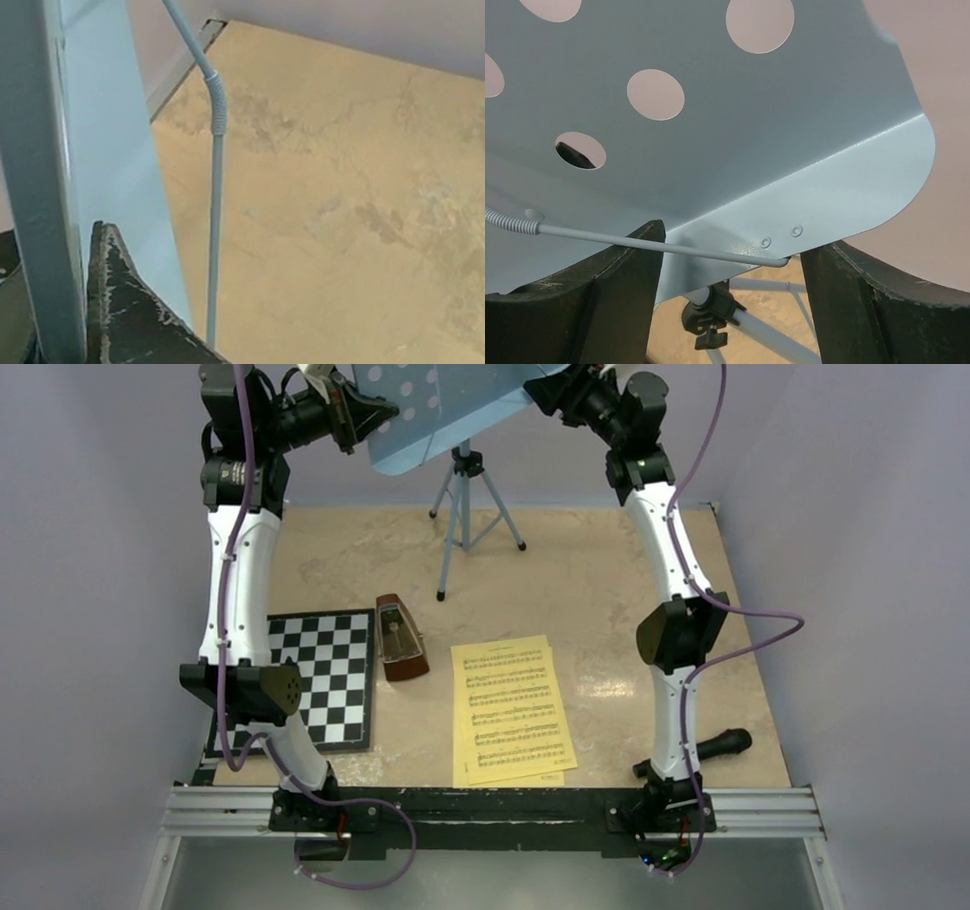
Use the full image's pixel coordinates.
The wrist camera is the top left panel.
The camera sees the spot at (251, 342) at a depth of 67.5cm.
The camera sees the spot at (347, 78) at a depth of 93.0cm.
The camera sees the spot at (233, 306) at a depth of 70.0cm.
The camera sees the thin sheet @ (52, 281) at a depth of 7.5cm.
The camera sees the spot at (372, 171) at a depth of 82.3cm.
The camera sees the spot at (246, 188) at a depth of 80.1cm.
